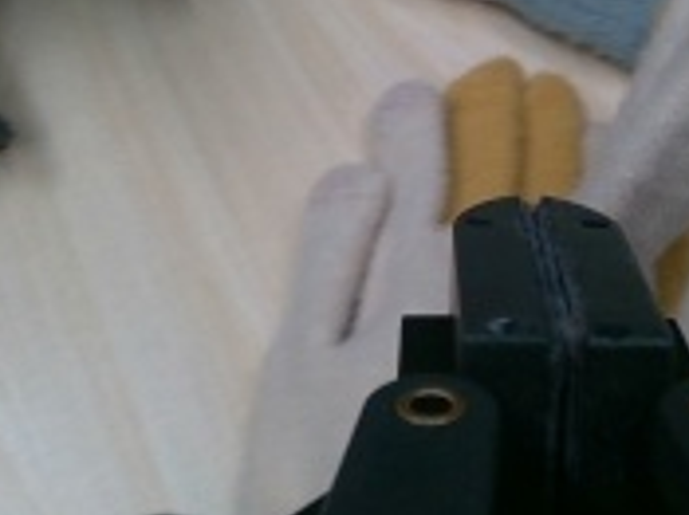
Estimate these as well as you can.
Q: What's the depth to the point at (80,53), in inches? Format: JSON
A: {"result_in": 11.0}
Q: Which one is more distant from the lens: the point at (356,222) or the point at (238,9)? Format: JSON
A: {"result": "point at (238,9)"}
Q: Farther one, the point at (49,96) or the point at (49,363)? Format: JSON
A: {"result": "point at (49,96)"}
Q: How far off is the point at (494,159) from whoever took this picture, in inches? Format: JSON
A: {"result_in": 8.7}
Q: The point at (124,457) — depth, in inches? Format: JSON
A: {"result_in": 8.3}
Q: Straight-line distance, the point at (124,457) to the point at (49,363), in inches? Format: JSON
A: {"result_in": 1.3}
